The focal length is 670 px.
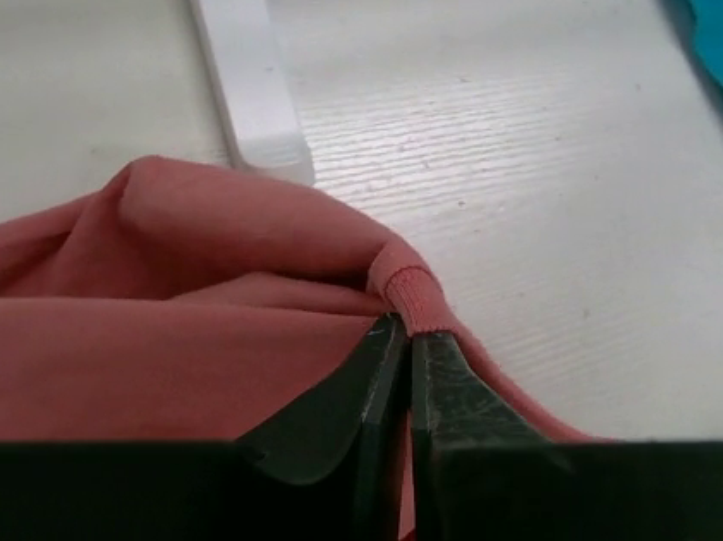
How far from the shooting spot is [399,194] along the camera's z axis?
31.6 cm

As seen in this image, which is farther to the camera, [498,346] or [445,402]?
[498,346]

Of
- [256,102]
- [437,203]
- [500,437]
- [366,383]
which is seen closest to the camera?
[500,437]

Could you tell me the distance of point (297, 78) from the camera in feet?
1.039

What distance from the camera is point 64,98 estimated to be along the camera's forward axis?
298mm

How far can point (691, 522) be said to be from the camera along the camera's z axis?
0.031m

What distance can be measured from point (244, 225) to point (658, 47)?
279mm

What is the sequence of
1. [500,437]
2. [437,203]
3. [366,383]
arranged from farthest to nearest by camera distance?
[437,203]
[366,383]
[500,437]

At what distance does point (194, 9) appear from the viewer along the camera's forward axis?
1.000 feet

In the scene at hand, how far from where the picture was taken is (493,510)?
32 mm

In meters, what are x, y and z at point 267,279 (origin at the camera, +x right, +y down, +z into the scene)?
(-0.026, 0.002, 0.192)

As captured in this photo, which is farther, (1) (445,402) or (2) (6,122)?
(2) (6,122)

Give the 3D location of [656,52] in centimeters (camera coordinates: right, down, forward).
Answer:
(16.4, -12.1, 35.4)

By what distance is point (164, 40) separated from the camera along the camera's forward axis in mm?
309

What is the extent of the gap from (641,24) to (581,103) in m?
0.066

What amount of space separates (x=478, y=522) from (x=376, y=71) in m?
0.312

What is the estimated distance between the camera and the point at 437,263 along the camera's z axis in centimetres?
31.3

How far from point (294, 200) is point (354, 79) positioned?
150 mm

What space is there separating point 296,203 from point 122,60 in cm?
16.2

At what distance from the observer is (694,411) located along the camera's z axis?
323 mm

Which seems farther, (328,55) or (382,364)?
(328,55)

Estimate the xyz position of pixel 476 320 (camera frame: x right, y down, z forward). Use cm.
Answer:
(5.4, 2.3, 31.1)

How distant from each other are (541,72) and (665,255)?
0.115 metres
